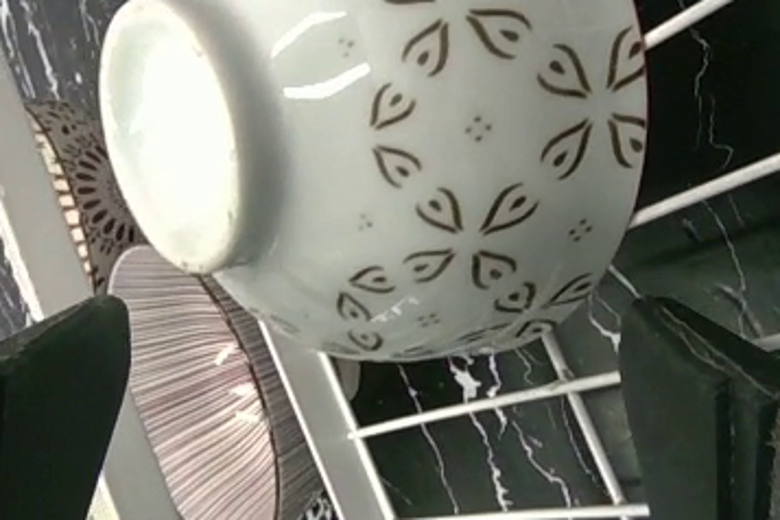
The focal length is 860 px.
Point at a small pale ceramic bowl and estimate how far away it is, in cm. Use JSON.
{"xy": [372, 92], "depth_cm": 12.8}
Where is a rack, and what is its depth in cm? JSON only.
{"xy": [136, 501], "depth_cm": 20.6}
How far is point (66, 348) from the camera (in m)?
0.121
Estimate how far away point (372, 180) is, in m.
0.132
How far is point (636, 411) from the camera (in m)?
0.141
